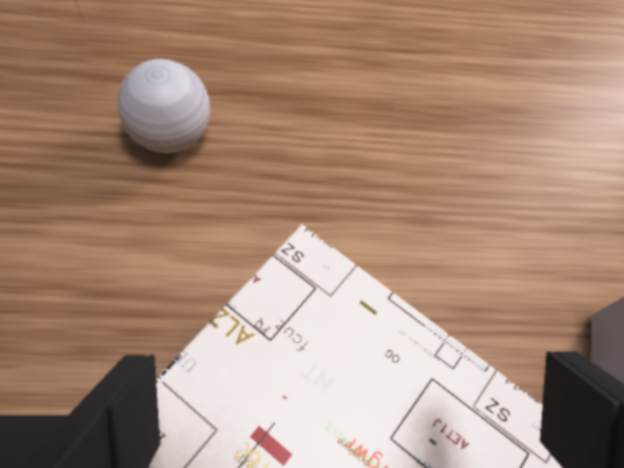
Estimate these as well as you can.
1. Going by depth from the camera, is the box seen at (339, 404) the nearer one relative to the ball seen at (163, 106)?
yes
2. What's the camera depth reading for the surface at (86, 14)?
288 millimeters
3. is the surface at (300, 341) further away than 300 millimeters from cam
no
4. camera-to-surface at (311, 164) minus camera-to-surface at (57, 295)?
43 millimeters
